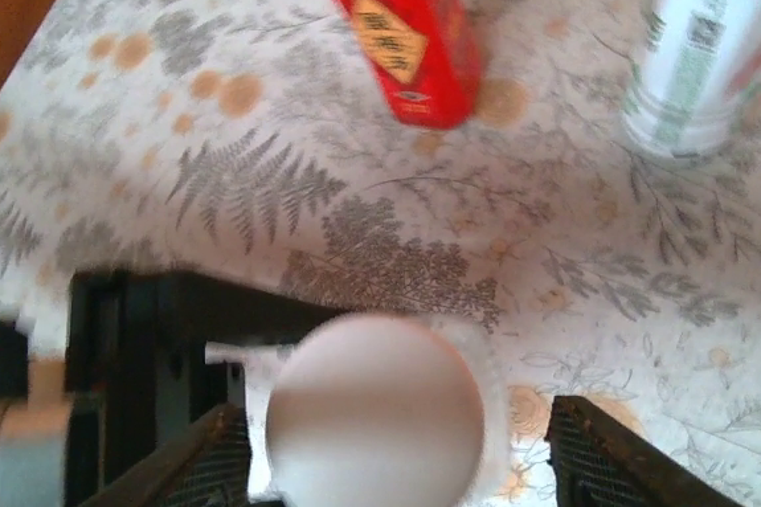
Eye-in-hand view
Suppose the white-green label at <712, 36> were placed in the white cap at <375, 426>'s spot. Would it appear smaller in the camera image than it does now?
No
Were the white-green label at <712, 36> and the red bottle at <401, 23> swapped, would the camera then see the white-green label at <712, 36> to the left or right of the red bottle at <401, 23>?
Left
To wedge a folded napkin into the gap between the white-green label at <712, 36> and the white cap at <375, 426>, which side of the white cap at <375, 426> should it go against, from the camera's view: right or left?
Right
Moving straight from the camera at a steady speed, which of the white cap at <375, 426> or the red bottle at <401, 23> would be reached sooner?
The white cap
